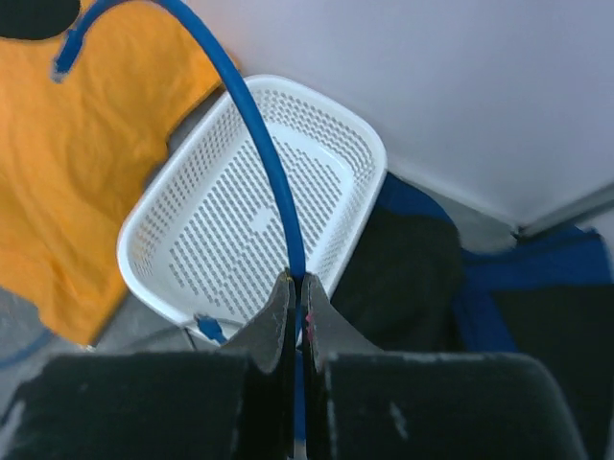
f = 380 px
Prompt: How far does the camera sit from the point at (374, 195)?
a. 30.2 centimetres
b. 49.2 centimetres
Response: b

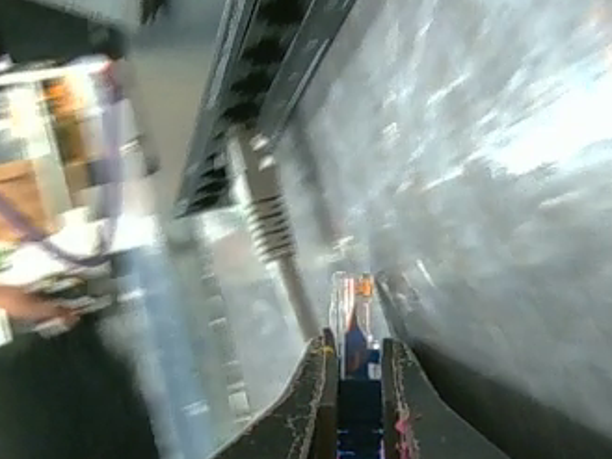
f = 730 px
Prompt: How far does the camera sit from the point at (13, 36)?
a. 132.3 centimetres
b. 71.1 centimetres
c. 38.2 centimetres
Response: c

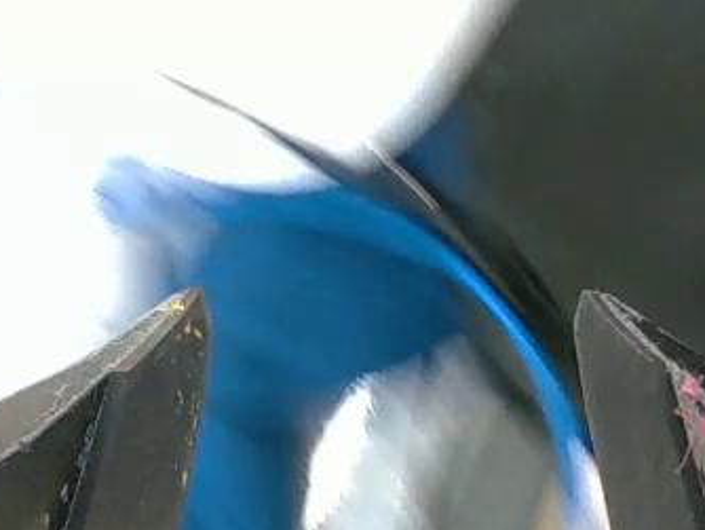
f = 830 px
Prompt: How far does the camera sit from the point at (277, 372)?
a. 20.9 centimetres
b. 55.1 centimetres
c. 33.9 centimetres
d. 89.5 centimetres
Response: c

